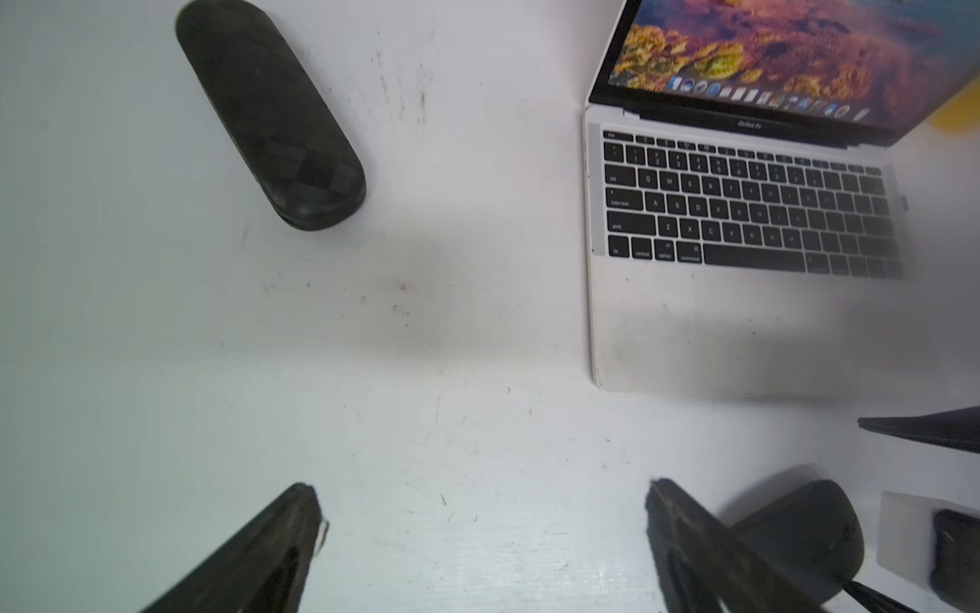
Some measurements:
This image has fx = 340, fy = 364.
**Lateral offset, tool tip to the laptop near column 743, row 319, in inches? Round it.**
right 8 inches

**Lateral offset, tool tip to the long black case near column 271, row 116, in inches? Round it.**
left 5 inches

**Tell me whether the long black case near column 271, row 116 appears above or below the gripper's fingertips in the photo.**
above

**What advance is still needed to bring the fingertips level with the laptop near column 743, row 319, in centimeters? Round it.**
approximately 17 centimeters

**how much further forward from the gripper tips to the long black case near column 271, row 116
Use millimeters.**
approximately 171 millimeters

